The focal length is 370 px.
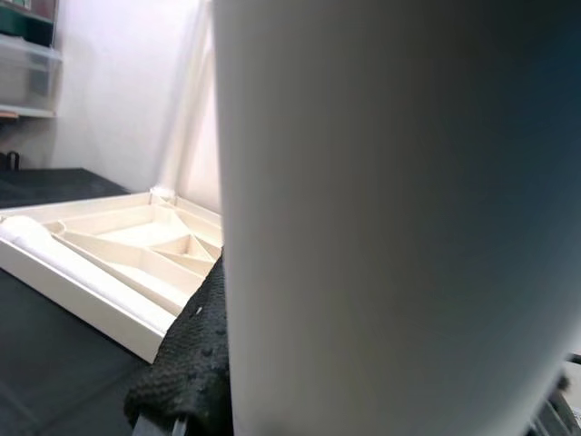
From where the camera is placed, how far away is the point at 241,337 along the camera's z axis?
0.202 ft

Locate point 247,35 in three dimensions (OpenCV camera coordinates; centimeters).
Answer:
(-0.6, -2.3, 4.6)

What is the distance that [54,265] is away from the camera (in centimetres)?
40.3

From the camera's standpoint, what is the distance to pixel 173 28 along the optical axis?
730 millimetres

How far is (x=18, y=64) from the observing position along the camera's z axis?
76.9cm

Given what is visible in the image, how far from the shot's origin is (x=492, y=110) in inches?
1.64

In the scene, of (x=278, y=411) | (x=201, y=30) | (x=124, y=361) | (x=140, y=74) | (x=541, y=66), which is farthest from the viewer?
(x=140, y=74)

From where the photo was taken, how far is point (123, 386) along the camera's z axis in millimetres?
320

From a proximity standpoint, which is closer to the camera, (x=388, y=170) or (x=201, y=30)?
(x=388, y=170)

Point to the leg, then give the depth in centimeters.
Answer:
(381, 228), 4.7 centimeters

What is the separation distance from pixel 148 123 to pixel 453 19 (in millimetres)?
831

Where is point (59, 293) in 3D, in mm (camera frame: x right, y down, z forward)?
(-256, 86, 398)

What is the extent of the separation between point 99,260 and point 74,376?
0.453ft

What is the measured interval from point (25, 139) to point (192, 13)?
0.541 metres

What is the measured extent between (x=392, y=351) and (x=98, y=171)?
0.926 meters

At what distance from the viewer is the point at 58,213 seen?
51.4cm

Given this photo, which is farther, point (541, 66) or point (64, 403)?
point (64, 403)

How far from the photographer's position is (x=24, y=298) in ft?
1.294
